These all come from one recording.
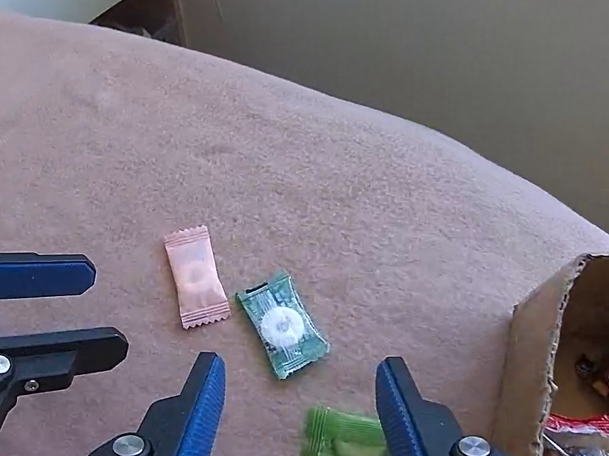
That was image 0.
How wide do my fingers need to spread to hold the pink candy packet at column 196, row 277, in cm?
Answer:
2.1
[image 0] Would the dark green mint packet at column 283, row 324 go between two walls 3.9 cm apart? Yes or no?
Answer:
yes
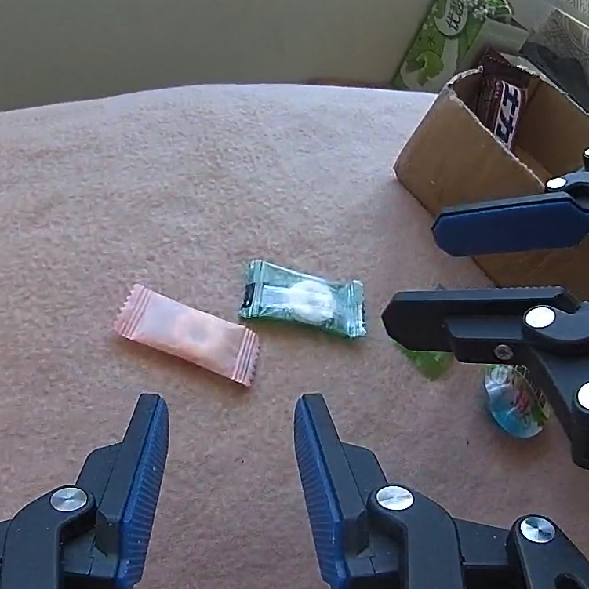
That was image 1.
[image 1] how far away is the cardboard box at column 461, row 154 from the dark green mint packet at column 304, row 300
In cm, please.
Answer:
10.6
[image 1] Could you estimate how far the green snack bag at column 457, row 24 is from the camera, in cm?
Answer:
71.1
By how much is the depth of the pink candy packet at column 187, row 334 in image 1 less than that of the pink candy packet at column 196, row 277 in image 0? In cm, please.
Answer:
3.0
